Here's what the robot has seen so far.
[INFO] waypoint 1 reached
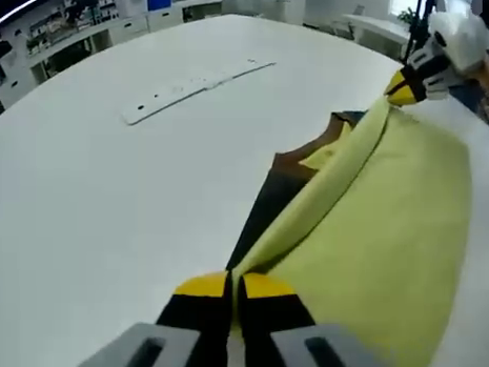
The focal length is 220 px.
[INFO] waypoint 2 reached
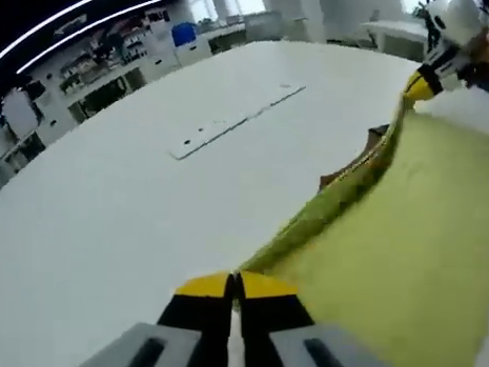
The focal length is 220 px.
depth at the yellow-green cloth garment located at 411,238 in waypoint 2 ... 5 inches
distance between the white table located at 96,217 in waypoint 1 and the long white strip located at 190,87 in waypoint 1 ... 9 inches
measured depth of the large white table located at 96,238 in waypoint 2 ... 9 inches
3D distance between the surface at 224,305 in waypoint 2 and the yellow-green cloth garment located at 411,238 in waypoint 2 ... 6 inches
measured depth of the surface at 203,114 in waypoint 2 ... 16 inches
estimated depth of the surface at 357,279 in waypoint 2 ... 5 inches
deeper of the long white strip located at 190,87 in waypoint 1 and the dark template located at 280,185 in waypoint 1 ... The long white strip
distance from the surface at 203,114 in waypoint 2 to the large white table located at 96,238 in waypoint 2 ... 11 inches
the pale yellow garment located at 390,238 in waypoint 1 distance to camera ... 6 inches
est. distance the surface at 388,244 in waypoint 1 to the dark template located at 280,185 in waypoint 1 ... 4 inches
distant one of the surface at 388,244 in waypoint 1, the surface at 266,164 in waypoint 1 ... The surface at 266,164 in waypoint 1
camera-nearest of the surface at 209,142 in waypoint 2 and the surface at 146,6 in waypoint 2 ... The surface at 209,142 in waypoint 2
